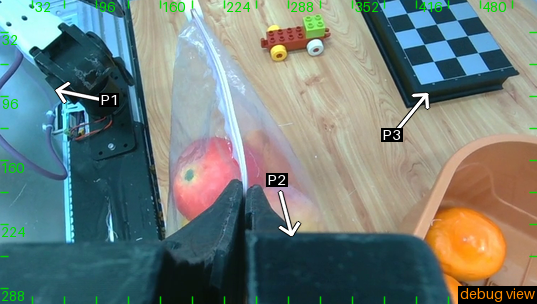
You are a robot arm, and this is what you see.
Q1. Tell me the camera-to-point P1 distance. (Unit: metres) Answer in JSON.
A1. {"answer_m": 0.397}

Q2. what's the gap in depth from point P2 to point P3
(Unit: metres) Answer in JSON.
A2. {"answer_m": 0.426}

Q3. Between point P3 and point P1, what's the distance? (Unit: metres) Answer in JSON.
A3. {"answer_m": 0.521}

